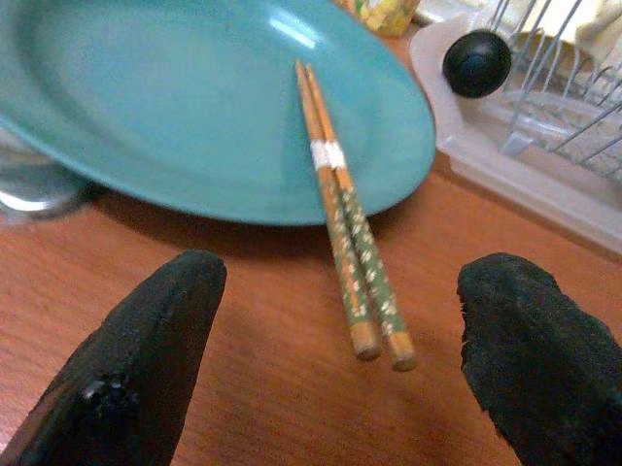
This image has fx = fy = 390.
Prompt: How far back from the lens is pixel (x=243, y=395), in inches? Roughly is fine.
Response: 5 in.

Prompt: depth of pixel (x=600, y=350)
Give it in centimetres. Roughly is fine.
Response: 6 cm.

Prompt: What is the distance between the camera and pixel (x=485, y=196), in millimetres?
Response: 247 mm.

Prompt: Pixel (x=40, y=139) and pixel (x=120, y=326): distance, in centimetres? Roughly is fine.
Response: 9 cm.

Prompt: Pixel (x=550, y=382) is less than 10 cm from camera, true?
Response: Yes.

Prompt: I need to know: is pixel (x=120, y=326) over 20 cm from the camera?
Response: No.

